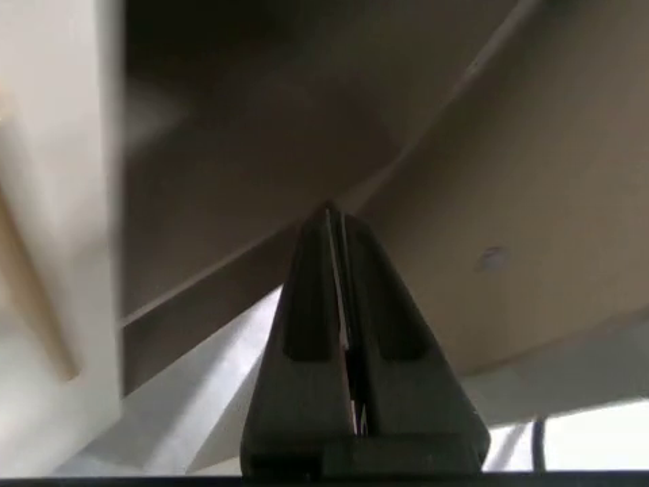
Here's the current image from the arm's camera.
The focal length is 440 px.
**If I'm looking through this camera, how far away is the surface at (183,410)? Tell me briefly.**
Somewhere near 0.670 m.

**Along the viewing direction, how far away is the surface at (114,444)? Tell me briefly.**
Estimated at 0.608 m.

**Give me the range from the camera to the surface at (152,451). Tell me briefly.**
Somewhere near 0.628 m.

**What's the z-distance of the surface at (112,434) from the camera? Tell me briefly.**
0.616 m from the camera.

